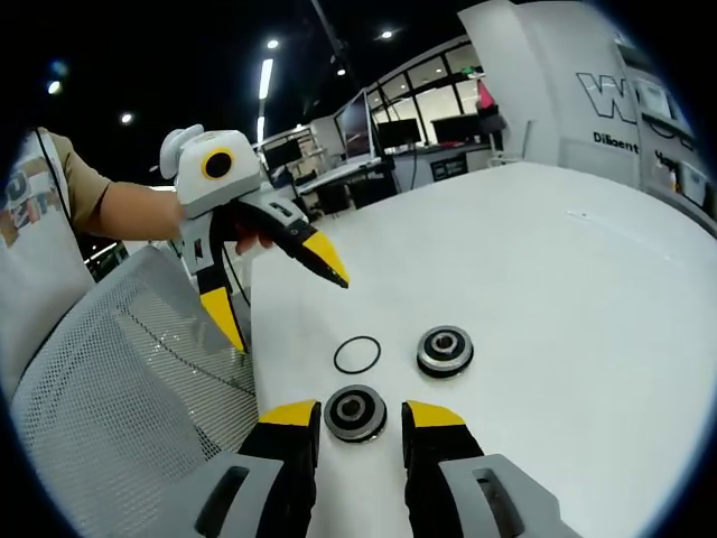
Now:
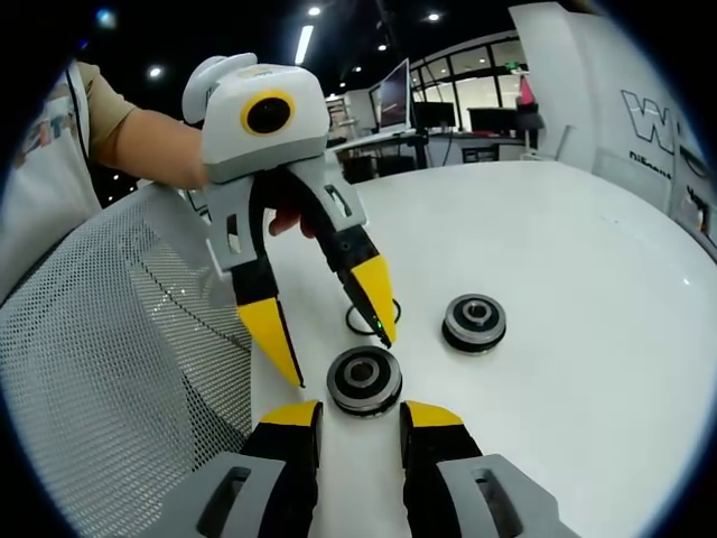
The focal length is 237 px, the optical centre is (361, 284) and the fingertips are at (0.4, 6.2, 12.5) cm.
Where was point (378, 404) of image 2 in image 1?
[367, 431]
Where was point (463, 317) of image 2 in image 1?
[432, 350]
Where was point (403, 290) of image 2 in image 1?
[381, 326]
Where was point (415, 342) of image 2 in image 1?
[394, 375]
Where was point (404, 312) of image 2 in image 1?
[383, 351]
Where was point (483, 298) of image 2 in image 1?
[449, 329]
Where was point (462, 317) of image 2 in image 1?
[431, 350]
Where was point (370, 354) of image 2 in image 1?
[356, 392]
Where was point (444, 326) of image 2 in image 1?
[418, 360]
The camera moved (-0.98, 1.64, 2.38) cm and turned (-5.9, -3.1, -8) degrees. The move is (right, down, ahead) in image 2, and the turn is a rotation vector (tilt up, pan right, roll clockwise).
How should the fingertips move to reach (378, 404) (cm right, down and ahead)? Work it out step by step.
Same point in image 1: (367, 431)
Lens distortion: too large to triangulate
Depth ≈ 11.0 cm
Right of the camera ≈ 0.9 cm
Down from the camera ≈ 6.1 cm
From the fingertips = (right, down, depth) - fingertips = (0.9, 6.1, 11.0) - (0.4, 6.2, 12.5) = (0.5, -0.1, -1.5) cm
Between the fingers? yes
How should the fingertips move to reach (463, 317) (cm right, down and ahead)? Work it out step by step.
Same point in image 1: (432, 350)
Lens distortion: too large to triangulate
Depth ≈ 14.0 cm
Right of the camera ≈ 6.5 cm
Down from the camera ≈ 2.1 cm
From the fingertips = (right, down, depth) - fingertips = (6.5, 2.1, 14.0) - (0.4, 6.2, 12.5) = (6.1, -4.1, 1.5) cm
Between the fingers? no
